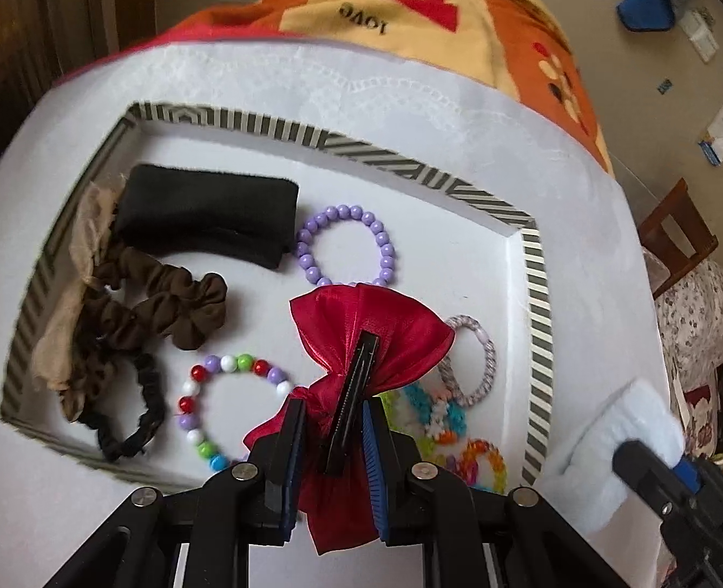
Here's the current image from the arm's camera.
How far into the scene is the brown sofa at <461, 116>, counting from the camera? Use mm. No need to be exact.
I can't spot any brown sofa.

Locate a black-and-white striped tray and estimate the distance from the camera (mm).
<534, 306>, 235 millimeters

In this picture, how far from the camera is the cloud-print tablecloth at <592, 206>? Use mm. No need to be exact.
I can't answer that: there isn't a cloud-print tablecloth in the photo.

